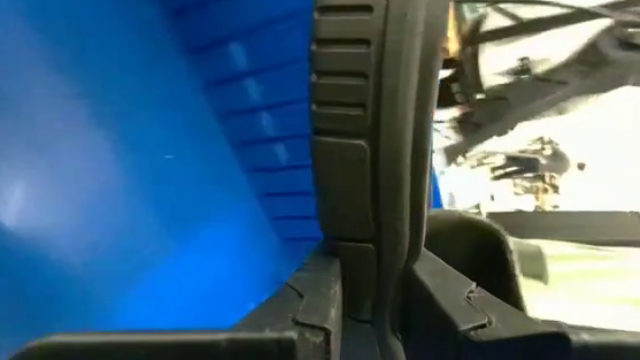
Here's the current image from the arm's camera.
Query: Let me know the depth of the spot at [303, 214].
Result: 382 mm.
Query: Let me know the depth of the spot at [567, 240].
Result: 2793 mm.
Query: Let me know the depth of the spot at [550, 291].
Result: 2647 mm.
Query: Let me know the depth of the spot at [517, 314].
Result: 61 mm.
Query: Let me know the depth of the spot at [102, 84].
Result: 272 mm.
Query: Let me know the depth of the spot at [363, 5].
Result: 76 mm.
